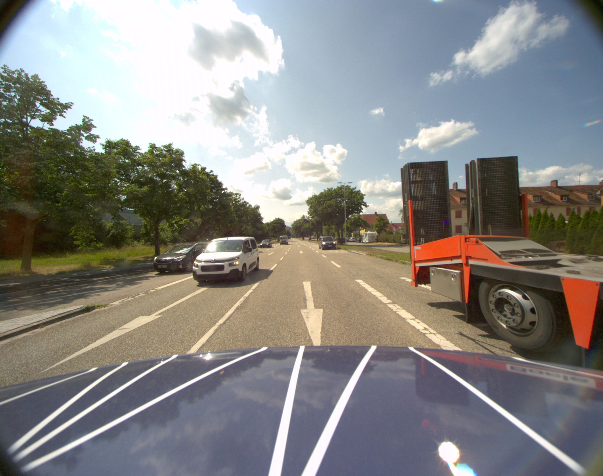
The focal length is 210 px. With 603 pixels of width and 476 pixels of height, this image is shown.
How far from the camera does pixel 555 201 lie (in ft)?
126

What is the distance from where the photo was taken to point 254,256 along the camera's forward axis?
10.1 metres

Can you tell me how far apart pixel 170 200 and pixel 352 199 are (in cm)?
2561

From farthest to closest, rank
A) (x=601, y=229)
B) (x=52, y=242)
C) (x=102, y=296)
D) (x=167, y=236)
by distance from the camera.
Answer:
(x=167, y=236), (x=52, y=242), (x=601, y=229), (x=102, y=296)

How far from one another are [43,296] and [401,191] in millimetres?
12294

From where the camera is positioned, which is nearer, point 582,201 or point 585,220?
point 585,220

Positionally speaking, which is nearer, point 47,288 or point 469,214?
point 469,214

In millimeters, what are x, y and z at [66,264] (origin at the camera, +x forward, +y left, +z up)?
(16549, 18480, -1892)

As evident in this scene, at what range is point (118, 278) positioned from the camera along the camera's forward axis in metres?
10.6

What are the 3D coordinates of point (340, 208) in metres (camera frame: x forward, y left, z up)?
(35.08, -6.20, 5.22)

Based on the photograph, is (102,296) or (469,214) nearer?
(469,214)

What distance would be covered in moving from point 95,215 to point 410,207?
1650cm

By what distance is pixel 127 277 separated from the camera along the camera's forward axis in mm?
10971

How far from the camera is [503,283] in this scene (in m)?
2.55

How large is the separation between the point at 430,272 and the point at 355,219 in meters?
68.7

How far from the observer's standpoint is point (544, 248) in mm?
4254

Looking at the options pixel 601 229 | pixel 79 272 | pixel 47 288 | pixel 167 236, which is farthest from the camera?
pixel 167 236

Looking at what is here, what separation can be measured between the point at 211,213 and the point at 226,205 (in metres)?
2.62

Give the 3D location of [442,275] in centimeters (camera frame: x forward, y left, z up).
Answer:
(364, -240, -60)

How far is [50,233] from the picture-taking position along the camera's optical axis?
24.4 m

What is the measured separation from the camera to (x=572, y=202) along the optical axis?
37.9 m

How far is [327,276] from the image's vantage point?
9.19m

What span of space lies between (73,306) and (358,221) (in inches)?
2705
